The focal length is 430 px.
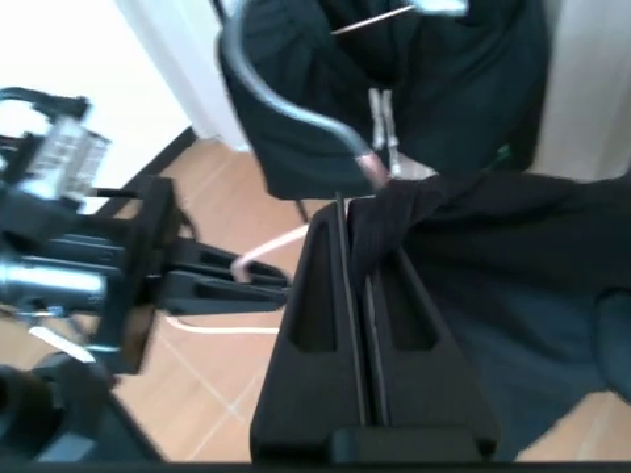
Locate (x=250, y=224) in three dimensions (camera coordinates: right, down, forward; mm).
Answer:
(-264, -51, 1713)

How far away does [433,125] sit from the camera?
722 mm

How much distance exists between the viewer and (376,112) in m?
0.660

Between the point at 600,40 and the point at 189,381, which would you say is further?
the point at 189,381

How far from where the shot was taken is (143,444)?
16.76 inches

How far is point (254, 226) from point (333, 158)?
1.006 m

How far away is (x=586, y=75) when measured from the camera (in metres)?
0.645

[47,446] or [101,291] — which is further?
[47,446]

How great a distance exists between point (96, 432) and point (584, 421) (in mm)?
1139

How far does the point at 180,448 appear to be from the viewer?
124.6 centimetres

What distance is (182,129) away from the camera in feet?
6.264

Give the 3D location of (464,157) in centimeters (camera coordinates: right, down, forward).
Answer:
(26.5, -14.2, 75.4)

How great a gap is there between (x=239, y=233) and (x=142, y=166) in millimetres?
550

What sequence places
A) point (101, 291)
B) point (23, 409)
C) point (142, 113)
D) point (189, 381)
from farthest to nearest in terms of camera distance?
point (142, 113) → point (189, 381) → point (23, 409) → point (101, 291)

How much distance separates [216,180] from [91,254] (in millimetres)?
1707

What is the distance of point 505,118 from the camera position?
2.255ft

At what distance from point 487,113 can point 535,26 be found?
139 mm

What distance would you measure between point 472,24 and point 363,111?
19.3 centimetres

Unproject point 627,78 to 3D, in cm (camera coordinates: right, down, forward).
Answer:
(48.1, -24.4, 64.5)

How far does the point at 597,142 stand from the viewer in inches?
30.04

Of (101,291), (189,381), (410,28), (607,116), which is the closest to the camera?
(101,291)

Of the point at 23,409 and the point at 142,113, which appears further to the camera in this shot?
the point at 142,113

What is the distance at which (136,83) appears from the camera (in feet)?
5.432
